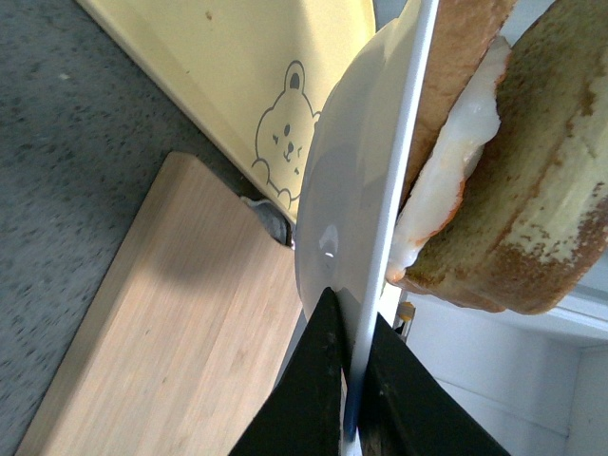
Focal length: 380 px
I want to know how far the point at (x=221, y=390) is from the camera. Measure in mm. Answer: Approx. 259 mm.
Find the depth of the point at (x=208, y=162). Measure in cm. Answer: Approx. 20.9 cm.
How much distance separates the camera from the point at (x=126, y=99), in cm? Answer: Approx. 15.3 cm.
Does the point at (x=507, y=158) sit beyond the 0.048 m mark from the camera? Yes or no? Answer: Yes.
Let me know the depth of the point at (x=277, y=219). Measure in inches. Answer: Approx. 11.3 in.
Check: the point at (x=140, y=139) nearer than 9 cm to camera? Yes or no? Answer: No.
